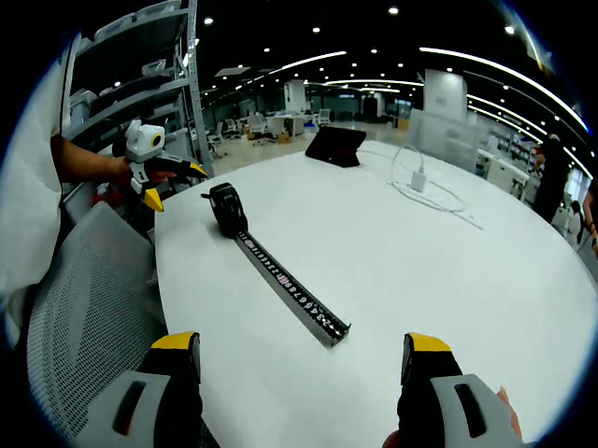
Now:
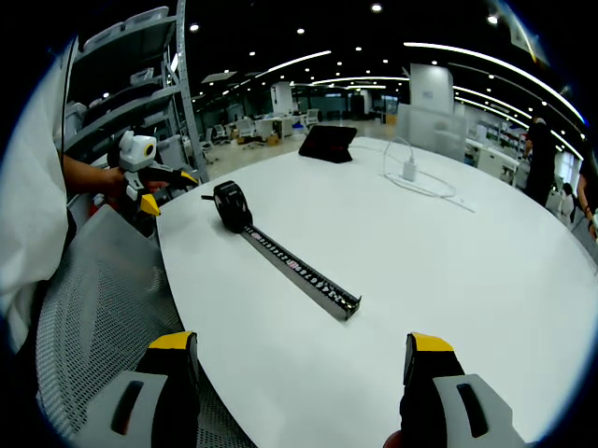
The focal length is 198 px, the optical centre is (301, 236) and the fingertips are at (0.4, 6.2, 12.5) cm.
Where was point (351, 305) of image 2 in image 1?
[339, 331]
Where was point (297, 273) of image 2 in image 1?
[286, 291]
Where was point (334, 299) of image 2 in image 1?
[321, 323]
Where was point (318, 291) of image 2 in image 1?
[306, 313]
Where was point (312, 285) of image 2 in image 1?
[300, 305]
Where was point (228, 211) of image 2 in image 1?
[222, 216]
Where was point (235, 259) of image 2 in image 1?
[228, 266]
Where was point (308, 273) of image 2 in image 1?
[298, 292]
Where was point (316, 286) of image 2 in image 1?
[304, 306]
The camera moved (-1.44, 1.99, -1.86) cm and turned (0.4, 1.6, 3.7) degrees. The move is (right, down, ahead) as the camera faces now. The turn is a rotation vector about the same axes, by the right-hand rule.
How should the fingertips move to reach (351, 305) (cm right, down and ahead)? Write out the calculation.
In image 1: (339, 331)
Lens distortion: too large to triangulate
Estimated depth ~ 19.8 cm
Right of the camera ~ 5.3 cm
Down from the camera ~ 7.3 cm
From the fingertips = (right, down, depth) - fingertips = (5.3, 7.3, 19.8) - (0.4, 6.2, 12.5) = (4.9, 1.1, 7.3) cm
Between the fingers? no
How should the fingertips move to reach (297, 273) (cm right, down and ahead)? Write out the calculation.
In image 1: (286, 291)
Lens distortion: small
Without the rotation = (286, 291) rotated by (-0.4, -1.6, -3.7) degrees = (284, 294)
Disparity in y = 294 - 273 = 21 px
Pixels from centre = 294 - 236 = 58 px
Depth = (focal length * move down - pixels from centre * move ahead) / disparity = (198 * 1.99 - 58 * (-1.86)) / 21 = (394.02 - (-107.88)) / 21 = 501.9 / 21 = 23.9 cm
Right of the camera = (x - centre x) * depth / focal length = (297 - 301) * 23.9 / 198 = -0.5 cm
Down from the camera = (y - centre y) * depth / focal length = (273 - 236) * 23.9 / 198 = 4.5 cm
From the fingertips = (right, down, depth) - fingertips = (-0.5, 4.5, 23.9) - (0.4, 6.2, 12.5) = (-0.9, -1.7, 11.4) cm
Between the fingers? no
